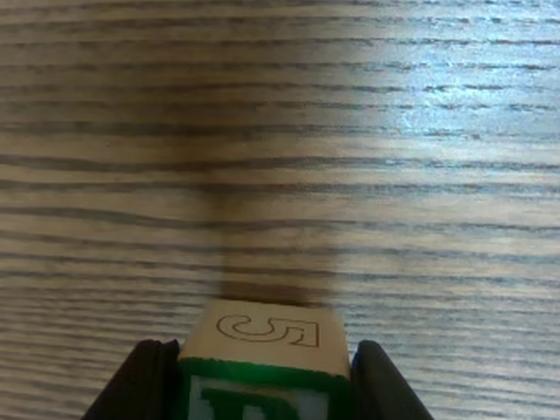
Find the distance between pixel (231, 125) and pixel (138, 414). (Unit: millimeters) Leave out the unit. 74
If you measured straight from pixel (70, 73) to pixel (499, 80) with a ruler, what would you get? (Unit: millimeters) Leave out the unit. 100
Need the closer of pixel (499, 80) and pixel (138, 414) to the camera. pixel (138, 414)
